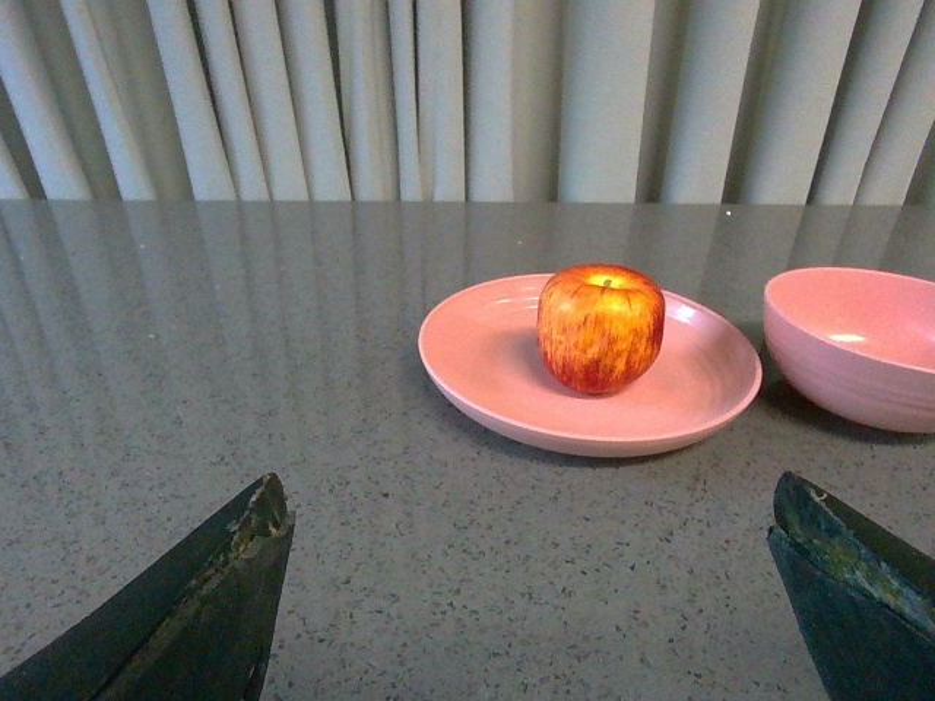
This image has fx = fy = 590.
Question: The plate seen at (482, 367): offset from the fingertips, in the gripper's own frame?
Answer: 0.1 cm right, then 11.2 cm down, then 22.7 cm forward.

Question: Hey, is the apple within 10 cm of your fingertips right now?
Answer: No.

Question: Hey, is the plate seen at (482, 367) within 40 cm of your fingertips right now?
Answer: Yes.

